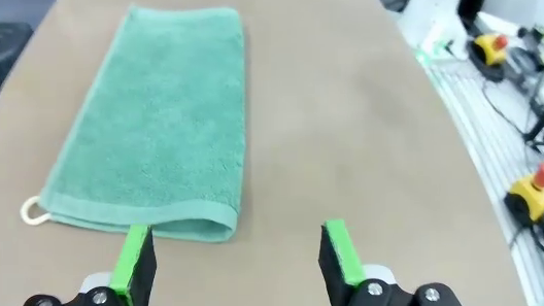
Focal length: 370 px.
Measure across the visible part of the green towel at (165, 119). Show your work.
Real size ≈ 18.0 cm
Opposite edges: (79, 112), (243, 127)
Apparent size = √((243 − 79)² + (127 − 112)²) = 165 px
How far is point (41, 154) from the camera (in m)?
0.34
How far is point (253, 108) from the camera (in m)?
0.43
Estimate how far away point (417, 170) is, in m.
0.40
